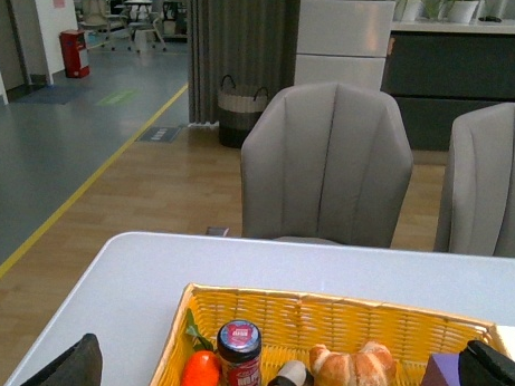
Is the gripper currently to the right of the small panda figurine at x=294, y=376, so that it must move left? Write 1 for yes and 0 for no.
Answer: 0
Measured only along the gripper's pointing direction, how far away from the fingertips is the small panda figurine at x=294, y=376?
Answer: around 26.5cm
